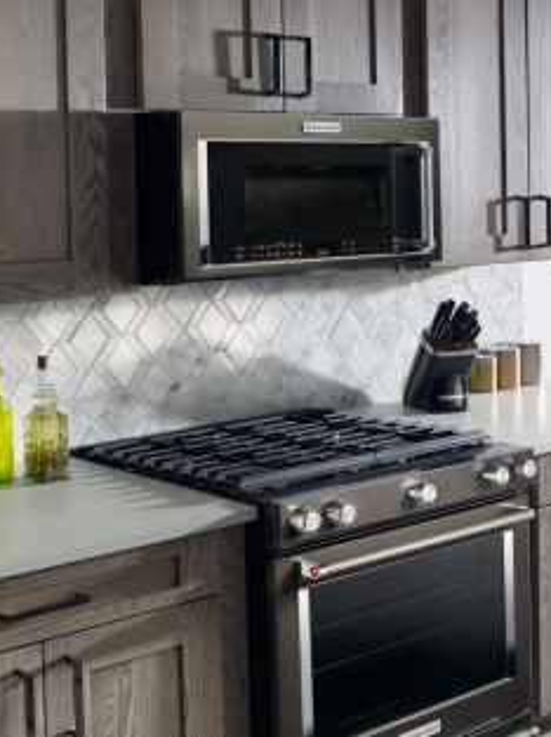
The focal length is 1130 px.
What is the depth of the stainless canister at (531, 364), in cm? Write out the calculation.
Endpoints: (529, 342), (532, 386)
Real size ≈ 14.1 cm
Size in the image = √((532 − 529)² + (386 − 342)²) = 44 px
Depth = focal length × real size ÷ size in the image = 1130 × 14.1 ÷ 44 = 362.1 cm
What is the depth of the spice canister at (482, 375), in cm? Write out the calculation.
Endpoints: (483, 352), (483, 393)
Real size ≈ 12.4 cm
Size in the image = 393 − 352 = 41 px
Depth = focal length × real size ÷ size in the image = 1130 × 12.4 ÷ 41 = 341.8 cm
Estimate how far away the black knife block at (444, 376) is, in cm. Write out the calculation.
Endpoints: (425, 332), (406, 406)
Real size ≈ 21.4 cm
Size in the image = √((425 − 406)² + (406 − 332)²) = 76 px
Depth = focal length × real size ÷ size in the image = 1130 × 21.4 ÷ 76 = 318.2 cm
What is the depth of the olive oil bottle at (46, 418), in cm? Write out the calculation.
Endpoints: (42, 354), (47, 482)
Real size ≈ 27.9 cm
Size in the image = √((47 − 42)² + (482 − 354)²) = 128 px
Depth = focal length × real size ÷ size in the image = 1130 × 27.9 ÷ 128 = 246.3 cm
